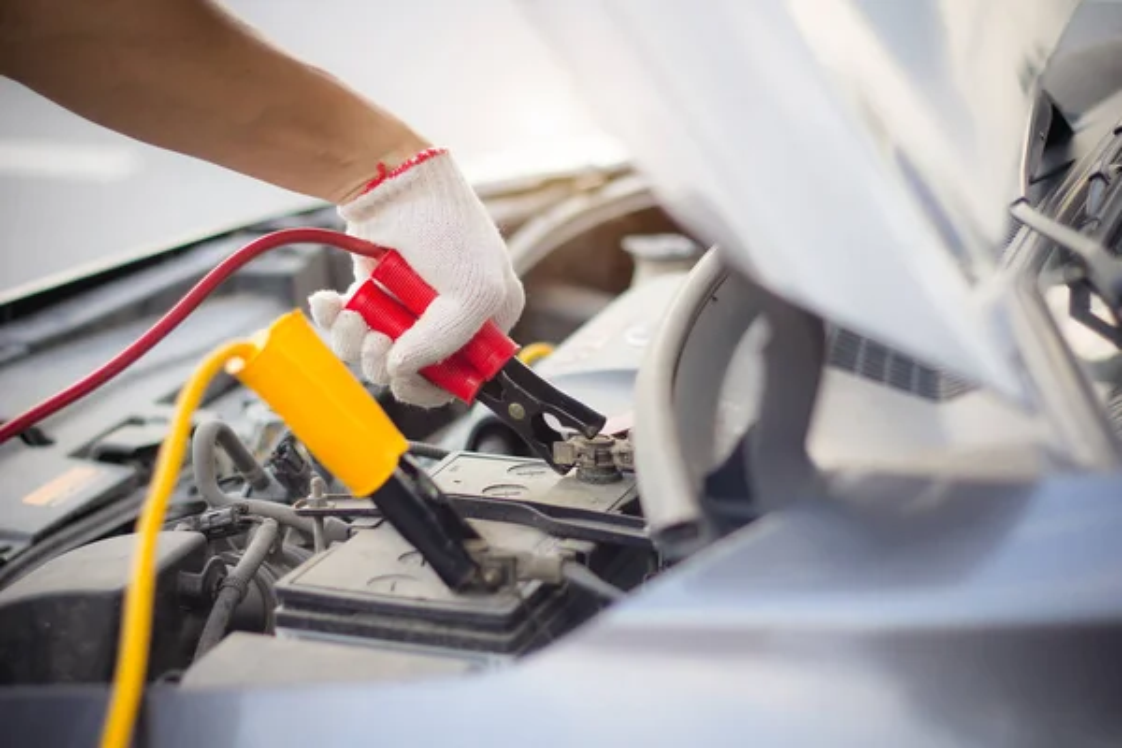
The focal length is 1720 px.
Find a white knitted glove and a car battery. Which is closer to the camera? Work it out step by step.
White knitted glove: pixel (440, 258), depth ≈ 98.8 cm
Car battery: pixel (423, 603), depth ≈ 81.4 cm
Compare the depths: 81.4 < 98.8
Closer: car battery
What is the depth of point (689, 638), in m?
0.707
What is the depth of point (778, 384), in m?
0.808
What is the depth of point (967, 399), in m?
0.772
